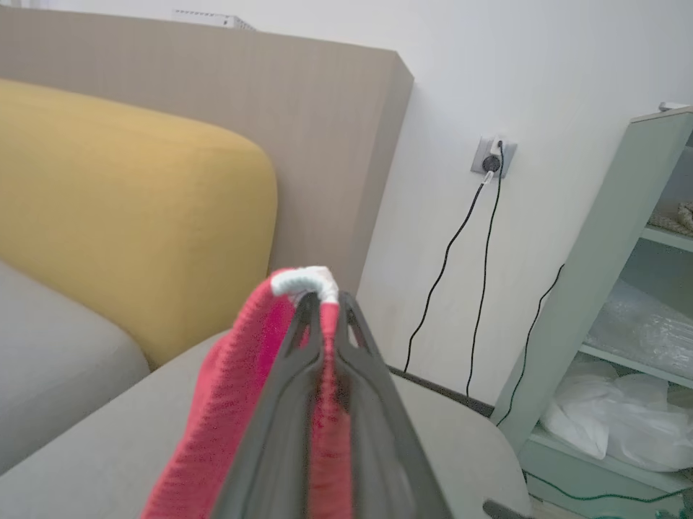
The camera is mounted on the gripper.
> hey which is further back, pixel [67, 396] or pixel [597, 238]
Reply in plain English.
Looking at pixel [67, 396] and pixel [597, 238], the one further back is pixel [597, 238].
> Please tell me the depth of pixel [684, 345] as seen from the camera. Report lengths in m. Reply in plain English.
Pixel [684, 345] has a depth from the camera of 0.779 meters.
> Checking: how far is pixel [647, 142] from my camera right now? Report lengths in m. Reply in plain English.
Measured from the camera, pixel [647, 142] is 0.746 meters away.
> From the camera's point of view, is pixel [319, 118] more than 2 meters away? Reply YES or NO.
NO
